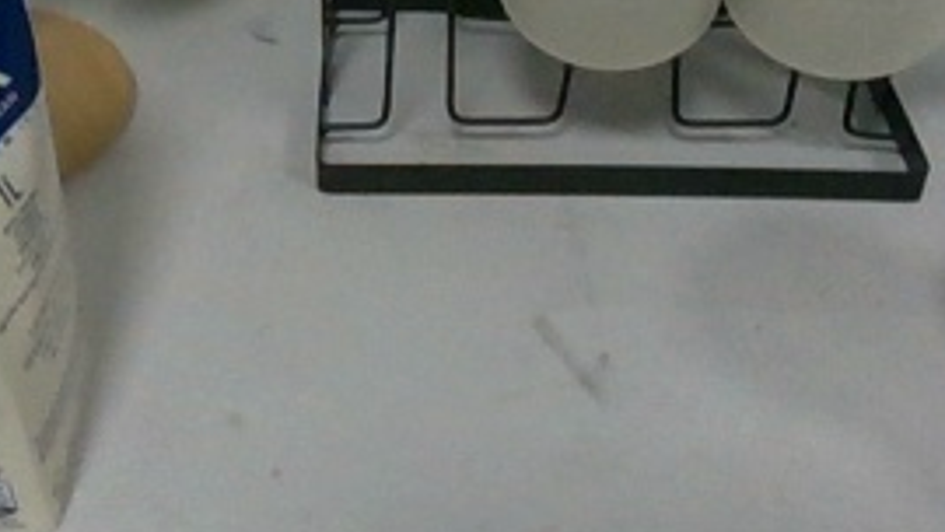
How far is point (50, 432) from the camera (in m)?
0.386
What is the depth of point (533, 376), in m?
0.442
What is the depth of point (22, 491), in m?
0.378
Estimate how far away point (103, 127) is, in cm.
53.7
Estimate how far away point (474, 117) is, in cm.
54.5
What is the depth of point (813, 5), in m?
0.448
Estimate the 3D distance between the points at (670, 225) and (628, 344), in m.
0.068
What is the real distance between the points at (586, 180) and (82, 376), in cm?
21.1
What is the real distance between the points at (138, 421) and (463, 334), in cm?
11.7
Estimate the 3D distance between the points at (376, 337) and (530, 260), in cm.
6.0
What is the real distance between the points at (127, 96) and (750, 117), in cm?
25.1
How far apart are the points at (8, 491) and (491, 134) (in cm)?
24.6
